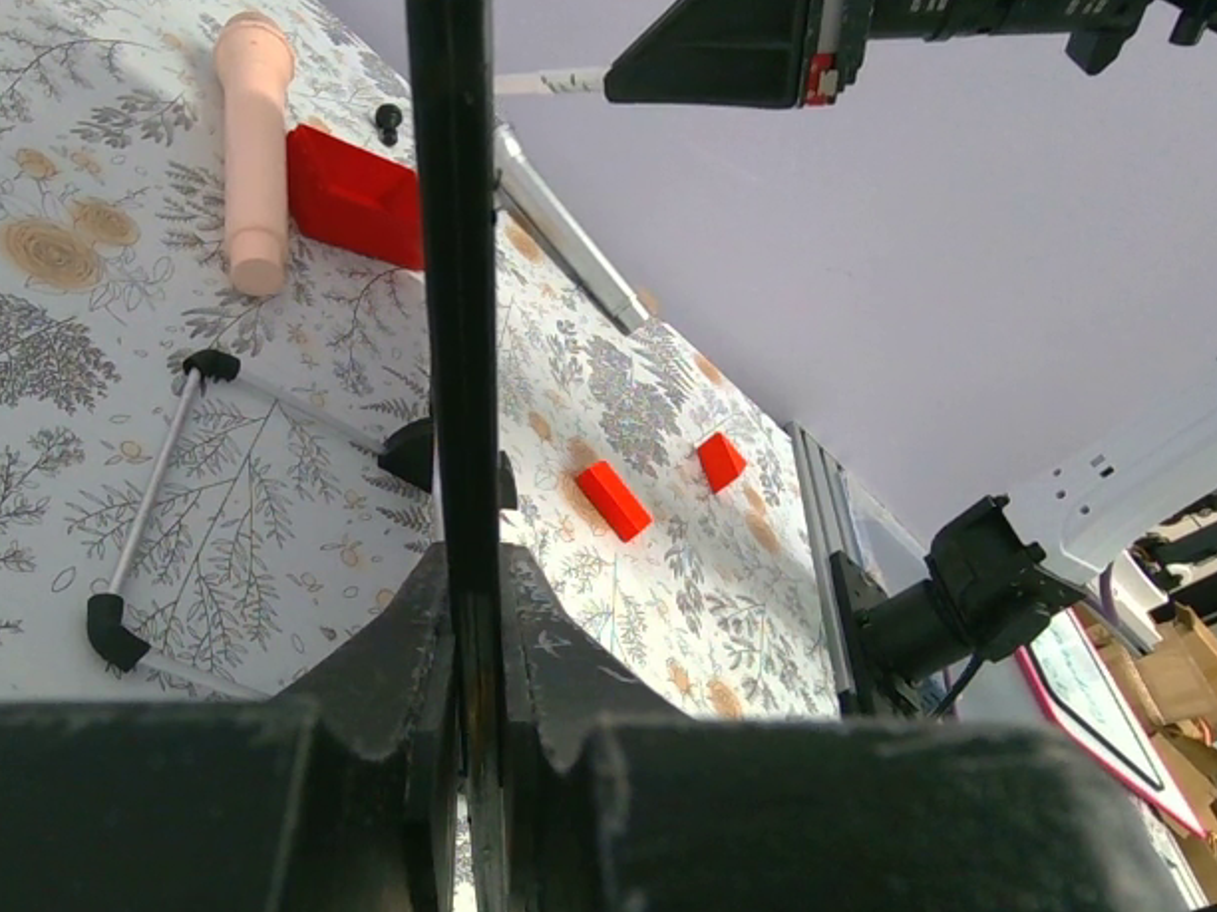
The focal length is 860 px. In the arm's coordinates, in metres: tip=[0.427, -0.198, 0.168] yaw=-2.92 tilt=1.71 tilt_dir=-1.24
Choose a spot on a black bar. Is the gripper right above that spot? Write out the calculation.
Black bar: pixel (466, 138)
Going straight down, the gripper lands at: (131, 878)
Error right in the image ≈ -0.052 m, after correcting for the viewing angle (in raw pixels, the point is right of the landing spot)
Error up in the image ≈ -0.037 m, after correcting for the viewing angle (in raw pixels, the point is above the landing spot)
Image right, in the arm's axes = (cos(yaw), sin(yaw)) = (cos(-2.92), sin(-2.92)) = (-0.976, -0.220)
Image up, in the arm's axes = (-sin(yaw), cos(yaw)) = (0.220, -0.976)
Move = error right · image right + error up · image up = -0.052 · (-0.976, -0.220) + (-0.037) · (0.220, -0.976) = (0.043, 0.048) m
Goal = tip + move = (0.427, -0.198) + (0.043, 0.048) = (0.470, -0.150) m
Distance to move = √(0.043² + 0.048²) = 0.064 m
Lined up (within 0.02 m)? 0.064 ≥ 0.02, so no
